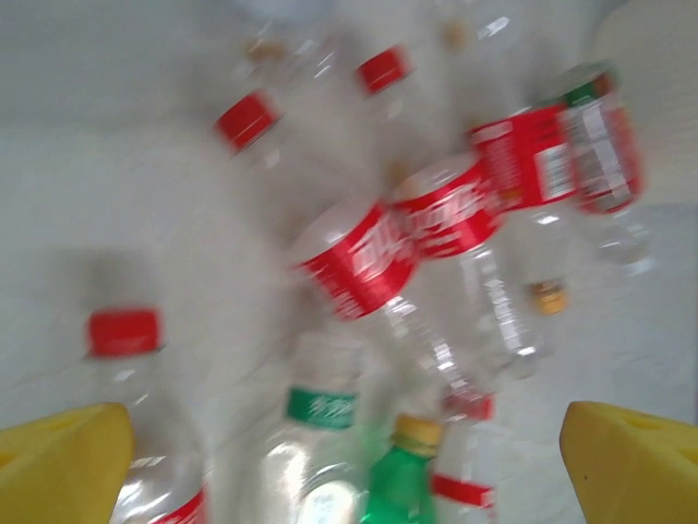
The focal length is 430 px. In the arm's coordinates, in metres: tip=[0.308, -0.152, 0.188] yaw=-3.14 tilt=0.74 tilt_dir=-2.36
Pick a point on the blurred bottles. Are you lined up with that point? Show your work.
Blurred bottles: at (360, 257)
Where the gripper would land if it went straight down: (176, 338)
Gap right in the image ≈ 0.077 m
Gap up in the image ≈ 0.043 m
Image right, in the arm's axes = (cos(yaw), sin(yaw)) = (cos(-3.14), sin(-3.14)) = (-1.000, -0.002)
Image up, in the arm's axes = (-sin(yaw), cos(yaw)) = (0.002, -1.000)
Move = gap right · image right + gap up · image up = 0.077 · (-1.000, -0.002) + 0.043 · (0.002, -1.000) = (-0.077, -0.043) m
Goal = tip + move = (0.308, -0.152) + (-0.077, -0.043) = (0.231, -0.195) m
Distance to move = √((-0.077)² + (-0.043)²) = 0.088 m
Lined up (within 0.02 m)? 0.088 ≥ 0.02, so no
